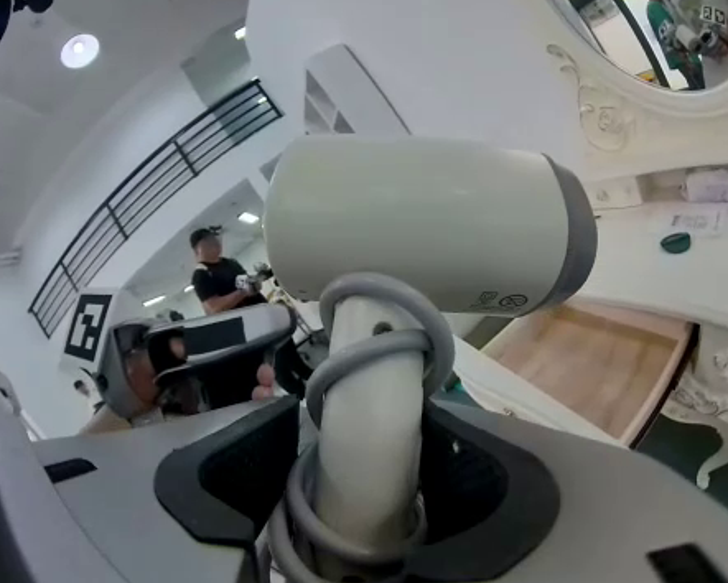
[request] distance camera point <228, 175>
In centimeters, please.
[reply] The range from the camera to point <228, 175> is 304.6 centimeters.
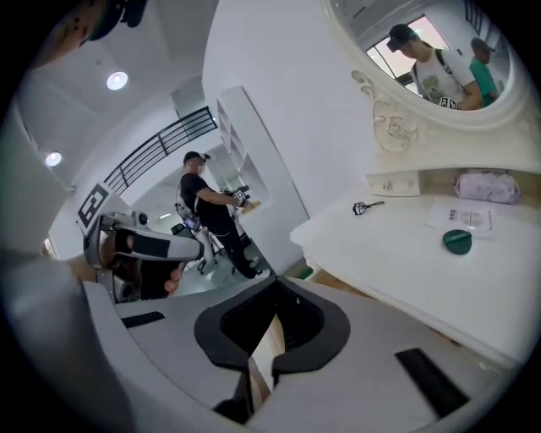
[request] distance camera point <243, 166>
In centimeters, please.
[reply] The range from the camera to point <243, 166> is 161.5 centimeters.
